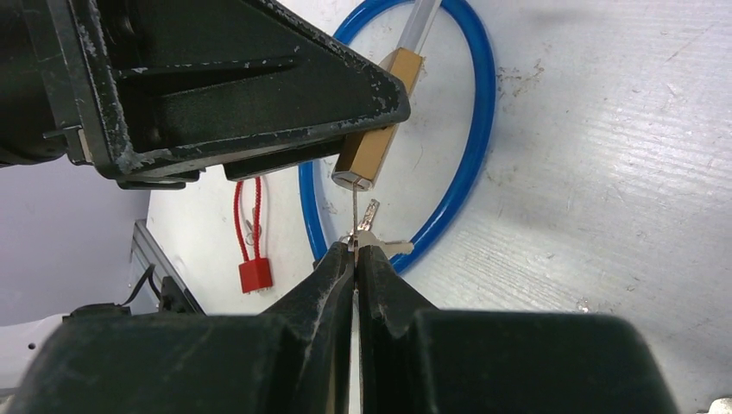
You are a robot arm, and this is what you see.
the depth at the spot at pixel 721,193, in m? Roughly 0.151 m.
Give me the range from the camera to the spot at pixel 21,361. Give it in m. Roughly 0.380 m.
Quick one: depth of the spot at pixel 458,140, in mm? Roughly 236 mm.
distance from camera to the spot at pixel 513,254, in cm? Roughly 21.1 cm.
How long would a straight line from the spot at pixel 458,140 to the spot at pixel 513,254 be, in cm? Roughly 7.7 cm.
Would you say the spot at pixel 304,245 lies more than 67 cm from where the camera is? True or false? False.
